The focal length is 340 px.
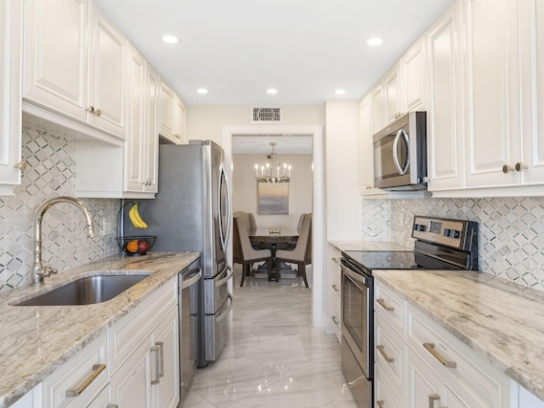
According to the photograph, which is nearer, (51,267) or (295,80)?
(51,267)

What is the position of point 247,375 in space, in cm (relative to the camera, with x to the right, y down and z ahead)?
(-19, 132, 264)

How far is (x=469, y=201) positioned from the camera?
2.10 metres

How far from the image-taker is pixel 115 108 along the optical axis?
6.48 ft

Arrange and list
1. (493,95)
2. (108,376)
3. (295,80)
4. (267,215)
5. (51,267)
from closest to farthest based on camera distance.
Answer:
(108,376)
(493,95)
(51,267)
(295,80)
(267,215)

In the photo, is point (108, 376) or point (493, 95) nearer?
point (108, 376)

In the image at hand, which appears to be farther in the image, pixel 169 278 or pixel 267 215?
pixel 267 215

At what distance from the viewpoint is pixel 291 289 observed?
16.8 feet

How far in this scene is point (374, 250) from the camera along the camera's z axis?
2.71m

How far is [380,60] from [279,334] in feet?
8.63

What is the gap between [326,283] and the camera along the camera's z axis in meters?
3.56

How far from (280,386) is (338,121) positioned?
2475 millimetres

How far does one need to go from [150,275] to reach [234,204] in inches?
210

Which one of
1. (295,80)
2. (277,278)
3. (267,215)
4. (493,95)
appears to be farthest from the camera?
(267,215)

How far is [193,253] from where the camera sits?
2.62 m

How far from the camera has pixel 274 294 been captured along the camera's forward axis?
485cm

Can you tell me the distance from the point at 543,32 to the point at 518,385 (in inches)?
44.0

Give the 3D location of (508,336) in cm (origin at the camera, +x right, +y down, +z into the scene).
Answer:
(68, 39, 100)

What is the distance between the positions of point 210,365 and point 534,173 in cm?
255

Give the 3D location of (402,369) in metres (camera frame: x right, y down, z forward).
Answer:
(0.59, 0.75, 1.55)

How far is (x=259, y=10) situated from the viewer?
188cm

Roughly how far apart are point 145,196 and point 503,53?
223 cm

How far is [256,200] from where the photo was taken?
724cm
